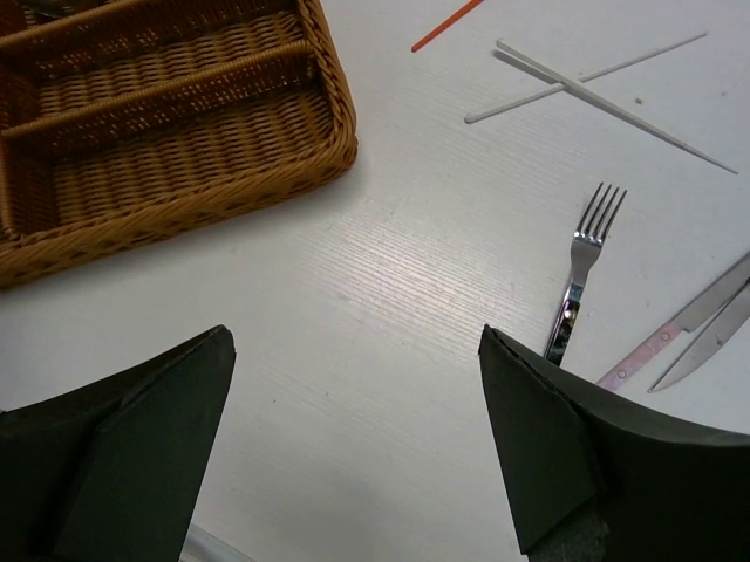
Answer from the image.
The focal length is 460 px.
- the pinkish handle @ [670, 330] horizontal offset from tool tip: Right: 9.4 inches
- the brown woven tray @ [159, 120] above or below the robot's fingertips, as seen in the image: Above
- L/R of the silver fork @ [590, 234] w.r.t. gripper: Right
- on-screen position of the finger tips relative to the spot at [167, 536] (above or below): Above
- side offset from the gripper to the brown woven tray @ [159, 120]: Left: 7.1 inches
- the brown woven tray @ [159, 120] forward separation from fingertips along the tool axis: 10.8 inches
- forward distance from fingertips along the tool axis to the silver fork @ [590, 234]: 7.5 inches
